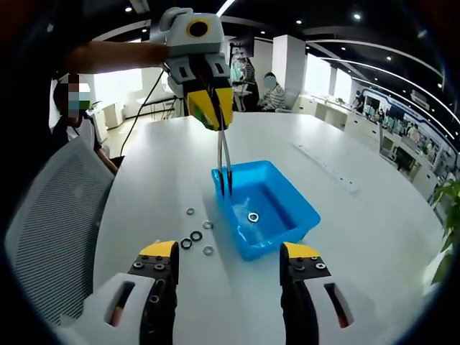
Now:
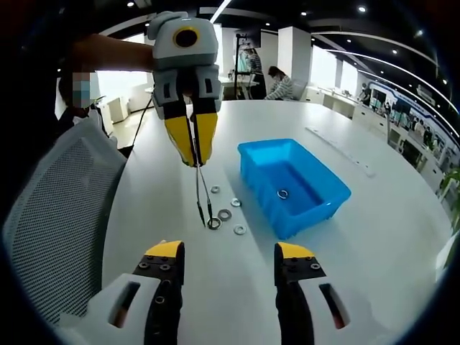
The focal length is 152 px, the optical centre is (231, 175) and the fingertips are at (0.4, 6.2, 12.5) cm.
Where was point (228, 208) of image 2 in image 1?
[199, 230]
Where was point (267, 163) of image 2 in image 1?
[242, 185]
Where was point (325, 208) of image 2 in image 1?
[294, 234]
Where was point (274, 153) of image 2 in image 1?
[249, 176]
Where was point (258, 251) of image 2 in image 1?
[224, 272]
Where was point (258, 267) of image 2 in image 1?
[225, 287]
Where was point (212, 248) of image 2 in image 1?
[184, 266]
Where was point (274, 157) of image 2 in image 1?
[249, 180]
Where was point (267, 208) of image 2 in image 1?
[235, 232]
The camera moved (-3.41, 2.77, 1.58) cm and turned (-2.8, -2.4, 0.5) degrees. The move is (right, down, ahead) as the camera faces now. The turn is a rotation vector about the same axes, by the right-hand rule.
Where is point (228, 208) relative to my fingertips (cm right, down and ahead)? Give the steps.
Match in image 1: (199, 230)
Lens distortion: small
Without the rotation = (199, 230) rotated by (2.8, 2.4, -0.5) degrees = (206, 222)
Shift in x = 206 - 228 = -22 px
Pixels from centre = 206 - 231 = -25 px
Depth = (focal length * move right - pixels from centre * move ahead) / shift = (152 * (-3.41) - (-25) * 1.58) / (-22) = (-518.32 - (-39.5)) / (-22) = -478.82 / (-22) = 21.8 cm
Right of the camera = (x - centre x) * depth / focal length = (228 - 231) * 21.8 / 152 = -0.4 cm
Down from the camera = (y - centre y) * depth / focal length = (208 - 175) * 21.8 / 152 = 4.7 cm
From the fingertips = (right, down, depth) - fingertips = (-0.4, 4.7, 21.8) - (0.4, 6.2, 12.5) = (-0.8, -1.5, 9.3) cm
Between the fingers? no
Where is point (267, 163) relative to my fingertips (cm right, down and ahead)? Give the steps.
Match in image 1: (242, 185)
Lens distortion: small
Without the rotation = (242, 185) rotated by (2.8, 2.4, -0.5) degrees = (248, 177)
Shift in x = 248 - 267 = -19 px
Pixels from centre = 248 - 231 = 17 px
Depth = (focal length * move right - pixels from centre * move ahead) / shift = (152 * (-3.41) - 17 * 1.58) / (-19) = (-518.32 - 26.86) / (-19) = -545.18 / (-19) = 28.7 cm
Right of the camera ≈ 6.9 cm
Down from the camera ≈ -2.4 cm
From the fingertips = (right, down, depth) - fingertips = (6.9, -2.4, 28.7) - (0.4, 6.2, 12.5) = (6.5, -8.6, 16.2) cm
Between the fingers? no
